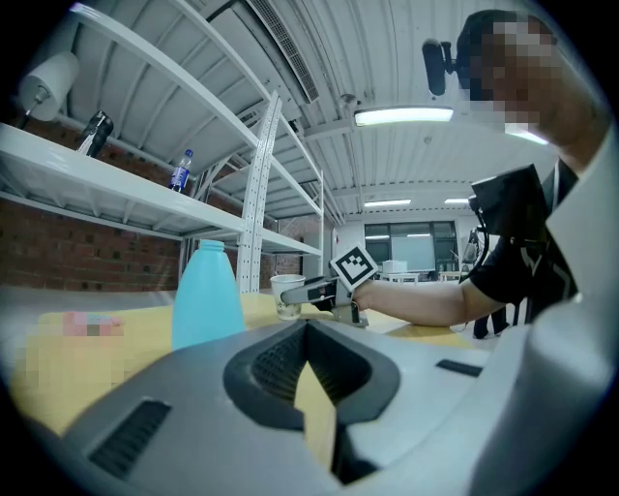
Question: Compute the depth of the bottle @ (207, 295) in camera coordinates. [mm] Spell it out.
Answer: one hundred fourteen millimetres

Question: Depth estimate for point (353, 290), please. [mm] Spell it out.
Answer: two hundred forty-one millimetres

Question: Let me know the depth of point (355, 206). [mm] Spell it out.
Answer: four thousand five hundred forty-four millimetres

Question: Next, the distance between the bottle @ (207, 295) and point (416, 211). [mm] Spell it out.
Answer: five thousand eight hundred twenty-four millimetres

Question: From the camera's viewpoint, is point (275, 171) closer in than point (416, 211)?
Answer: yes

Question: Distance of point (221, 180) from the lens in mm? Spell it out.
Answer: eight hundred sixty-five millimetres

